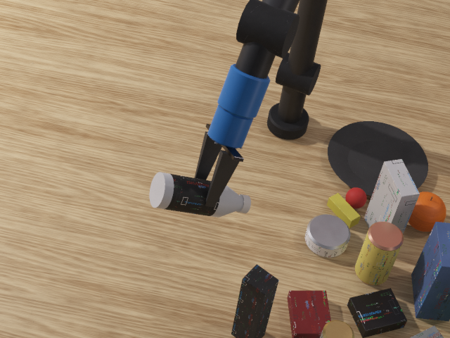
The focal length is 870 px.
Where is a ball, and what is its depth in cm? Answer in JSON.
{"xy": [356, 198], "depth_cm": 175.3}
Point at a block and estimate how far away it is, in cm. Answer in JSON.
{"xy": [343, 210], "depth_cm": 174.5}
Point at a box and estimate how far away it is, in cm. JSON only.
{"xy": [392, 196], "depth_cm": 162.1}
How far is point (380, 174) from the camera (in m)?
1.660
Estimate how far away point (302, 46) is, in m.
1.706
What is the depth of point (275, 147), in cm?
187.2
